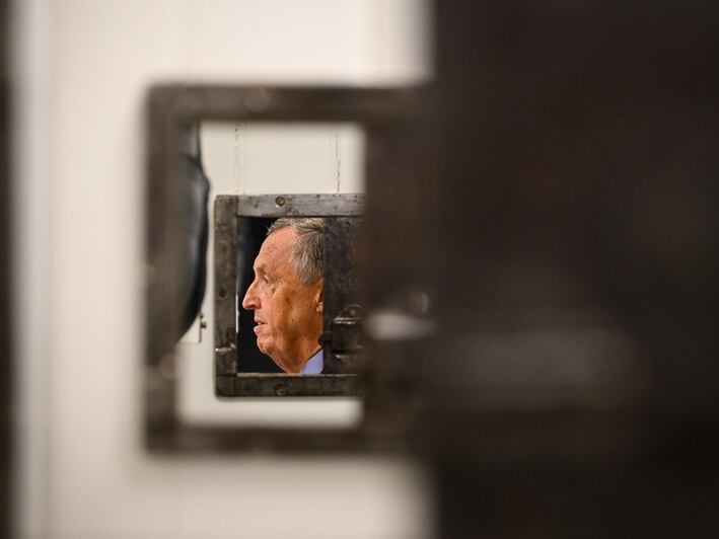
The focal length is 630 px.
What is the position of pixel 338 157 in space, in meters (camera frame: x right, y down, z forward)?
(-0.03, -0.17, 0.97)

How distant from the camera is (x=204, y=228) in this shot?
835 millimetres

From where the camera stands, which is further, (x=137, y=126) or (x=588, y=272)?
(x=137, y=126)

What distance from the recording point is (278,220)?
3.62ft

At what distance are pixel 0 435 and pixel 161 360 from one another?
22 cm

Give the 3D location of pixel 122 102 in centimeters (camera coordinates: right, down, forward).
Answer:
(-26, -18, 69)

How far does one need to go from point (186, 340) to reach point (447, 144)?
694 mm

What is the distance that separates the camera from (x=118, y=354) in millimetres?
681

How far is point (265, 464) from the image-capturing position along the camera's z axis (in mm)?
709

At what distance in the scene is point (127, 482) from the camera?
0.68 metres

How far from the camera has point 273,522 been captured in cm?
71

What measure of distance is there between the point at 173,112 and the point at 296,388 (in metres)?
0.49

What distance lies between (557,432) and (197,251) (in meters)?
0.58

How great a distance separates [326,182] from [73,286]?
1.55 feet

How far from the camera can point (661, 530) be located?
348mm

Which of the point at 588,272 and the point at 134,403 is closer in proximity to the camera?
the point at 588,272

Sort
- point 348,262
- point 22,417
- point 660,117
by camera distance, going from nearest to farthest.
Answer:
point 660,117 → point 22,417 → point 348,262

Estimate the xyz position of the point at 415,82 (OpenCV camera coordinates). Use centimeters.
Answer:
(3, -10, 35)

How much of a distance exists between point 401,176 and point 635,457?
8.9 inches

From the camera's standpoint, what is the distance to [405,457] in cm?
44

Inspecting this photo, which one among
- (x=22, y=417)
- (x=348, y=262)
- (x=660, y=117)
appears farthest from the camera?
(x=348, y=262)

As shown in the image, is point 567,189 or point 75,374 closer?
point 567,189

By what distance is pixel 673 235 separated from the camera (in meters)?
0.34
